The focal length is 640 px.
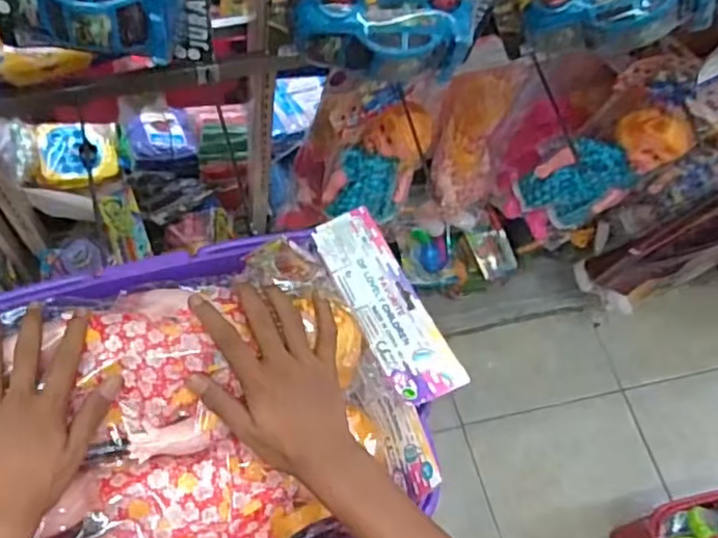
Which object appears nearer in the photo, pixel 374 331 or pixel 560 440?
pixel 374 331

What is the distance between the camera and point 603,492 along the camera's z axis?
57.81 inches

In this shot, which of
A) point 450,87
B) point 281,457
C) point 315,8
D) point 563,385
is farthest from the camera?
point 563,385

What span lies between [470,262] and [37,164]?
100.5 cm

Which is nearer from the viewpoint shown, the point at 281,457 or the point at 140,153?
the point at 281,457

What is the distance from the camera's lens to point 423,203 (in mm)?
1206

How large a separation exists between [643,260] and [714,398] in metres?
0.556

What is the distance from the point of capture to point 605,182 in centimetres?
110.7

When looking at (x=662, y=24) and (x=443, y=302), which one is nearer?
(x=662, y=24)

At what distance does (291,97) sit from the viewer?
1.505 metres

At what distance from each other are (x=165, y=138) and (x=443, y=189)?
69.2 cm

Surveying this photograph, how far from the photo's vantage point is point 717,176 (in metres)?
1.163

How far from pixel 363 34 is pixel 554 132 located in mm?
665

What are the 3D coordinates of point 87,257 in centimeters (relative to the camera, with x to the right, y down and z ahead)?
(-54.4, -2.4, 121.7)

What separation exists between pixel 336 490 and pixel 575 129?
83.4 centimetres

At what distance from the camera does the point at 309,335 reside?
516 mm

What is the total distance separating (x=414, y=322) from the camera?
573mm

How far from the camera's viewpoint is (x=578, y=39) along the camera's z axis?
66.3cm

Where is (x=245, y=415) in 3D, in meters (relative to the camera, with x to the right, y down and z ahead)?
(-0.087, 0.112, 0.474)

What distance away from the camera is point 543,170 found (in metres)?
1.143

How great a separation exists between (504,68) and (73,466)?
79.1 cm

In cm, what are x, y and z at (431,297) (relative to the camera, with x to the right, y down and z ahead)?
(15.5, 6.8, 150.1)

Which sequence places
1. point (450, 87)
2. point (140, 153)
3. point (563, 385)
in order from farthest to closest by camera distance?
point (563, 385) > point (140, 153) > point (450, 87)
